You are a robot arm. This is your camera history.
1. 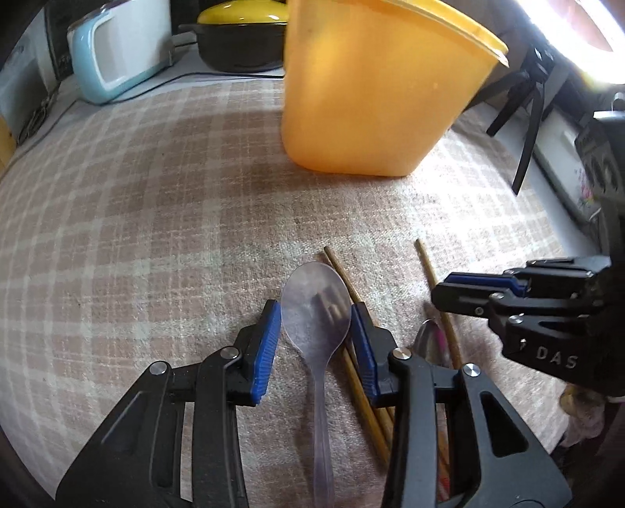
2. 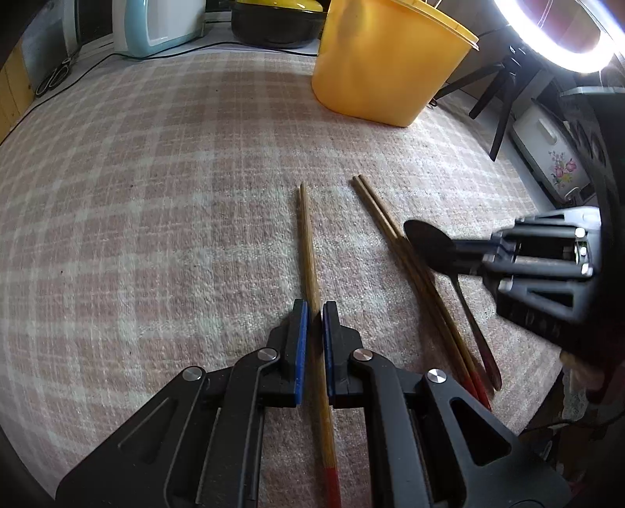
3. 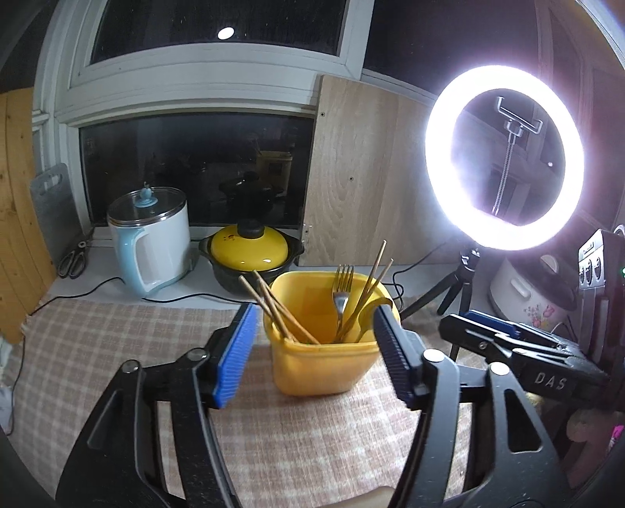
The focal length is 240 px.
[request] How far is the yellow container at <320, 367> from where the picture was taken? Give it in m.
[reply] 0.22 m
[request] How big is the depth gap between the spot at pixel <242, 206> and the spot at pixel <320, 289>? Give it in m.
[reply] 0.27 m
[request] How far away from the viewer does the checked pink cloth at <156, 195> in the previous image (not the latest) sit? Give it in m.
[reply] 0.13 m
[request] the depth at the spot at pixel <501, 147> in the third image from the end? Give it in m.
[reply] 0.29 m
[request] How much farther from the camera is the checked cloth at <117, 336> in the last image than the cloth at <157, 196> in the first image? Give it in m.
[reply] 0.13 m
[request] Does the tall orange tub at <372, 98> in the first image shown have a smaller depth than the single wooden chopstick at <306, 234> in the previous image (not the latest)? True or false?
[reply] True
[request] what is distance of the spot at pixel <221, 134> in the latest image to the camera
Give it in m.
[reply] 0.46 m
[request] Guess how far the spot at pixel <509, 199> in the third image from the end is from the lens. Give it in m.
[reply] 0.22 m
